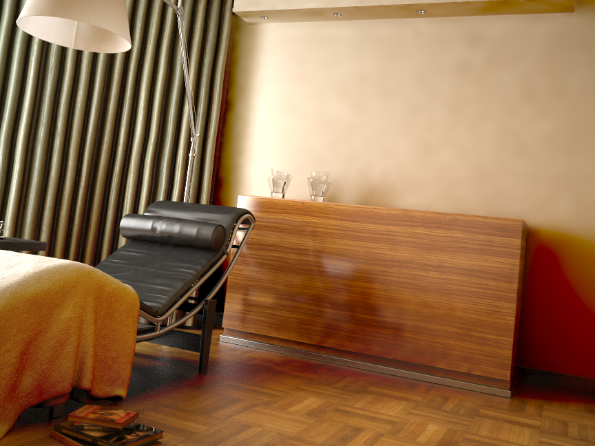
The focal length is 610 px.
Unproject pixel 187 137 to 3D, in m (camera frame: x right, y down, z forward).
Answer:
(-0.73, -0.57, 4.06)

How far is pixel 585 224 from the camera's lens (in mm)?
3368

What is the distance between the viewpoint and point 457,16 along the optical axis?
3.71 metres

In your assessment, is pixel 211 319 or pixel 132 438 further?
pixel 211 319

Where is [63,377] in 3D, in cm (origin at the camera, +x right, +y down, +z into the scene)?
(-76, 50, 206)

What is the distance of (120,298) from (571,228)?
246 centimetres

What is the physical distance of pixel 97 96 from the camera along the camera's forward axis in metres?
3.86

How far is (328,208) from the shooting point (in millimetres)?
3524

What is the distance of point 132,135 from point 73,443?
8.36 feet

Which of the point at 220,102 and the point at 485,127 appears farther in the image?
the point at 220,102

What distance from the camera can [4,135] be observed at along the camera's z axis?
3.65 metres

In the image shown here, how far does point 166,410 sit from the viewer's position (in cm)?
230

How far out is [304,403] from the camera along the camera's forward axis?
258cm

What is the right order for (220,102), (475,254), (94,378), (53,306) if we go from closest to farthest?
1. (53,306)
2. (94,378)
3. (475,254)
4. (220,102)

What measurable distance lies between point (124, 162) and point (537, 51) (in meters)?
2.69

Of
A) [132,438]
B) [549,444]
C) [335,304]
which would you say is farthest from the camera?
[335,304]

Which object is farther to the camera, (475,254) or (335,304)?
(335,304)

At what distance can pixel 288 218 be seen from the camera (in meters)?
3.62

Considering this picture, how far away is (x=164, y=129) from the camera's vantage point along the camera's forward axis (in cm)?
406

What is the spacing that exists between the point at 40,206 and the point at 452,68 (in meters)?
2.69

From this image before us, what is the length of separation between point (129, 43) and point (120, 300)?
111 cm

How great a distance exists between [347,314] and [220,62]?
1941 millimetres

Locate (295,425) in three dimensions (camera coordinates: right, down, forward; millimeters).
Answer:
(-5, 738, 2279)
